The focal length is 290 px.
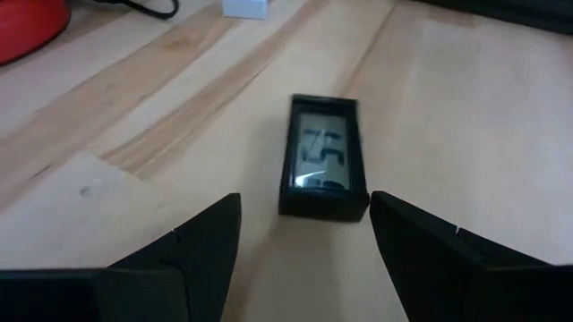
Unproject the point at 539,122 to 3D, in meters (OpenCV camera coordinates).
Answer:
(0.150, -0.022, 0.172)

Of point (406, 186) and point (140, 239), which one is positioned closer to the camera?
point (140, 239)

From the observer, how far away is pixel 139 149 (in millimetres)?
141

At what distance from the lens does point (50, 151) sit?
137mm

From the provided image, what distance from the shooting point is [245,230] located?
117mm

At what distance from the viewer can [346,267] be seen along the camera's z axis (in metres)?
0.109

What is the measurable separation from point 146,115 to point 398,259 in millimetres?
139

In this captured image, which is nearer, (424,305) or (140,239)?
(424,305)

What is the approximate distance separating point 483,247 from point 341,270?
5.4 centimetres

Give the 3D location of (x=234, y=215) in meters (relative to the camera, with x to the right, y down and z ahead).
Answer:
(-0.017, 0.018, 0.094)

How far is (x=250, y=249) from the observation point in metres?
0.112

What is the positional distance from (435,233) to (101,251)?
0.112 meters

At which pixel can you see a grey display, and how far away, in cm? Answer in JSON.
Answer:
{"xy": [324, 170], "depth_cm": 11.9}

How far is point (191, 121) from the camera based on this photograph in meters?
0.155

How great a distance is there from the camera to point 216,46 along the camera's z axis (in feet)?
0.675

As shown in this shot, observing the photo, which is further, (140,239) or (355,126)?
(355,126)

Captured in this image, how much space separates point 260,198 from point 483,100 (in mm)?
155

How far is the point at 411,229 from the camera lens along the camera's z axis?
7.9 cm
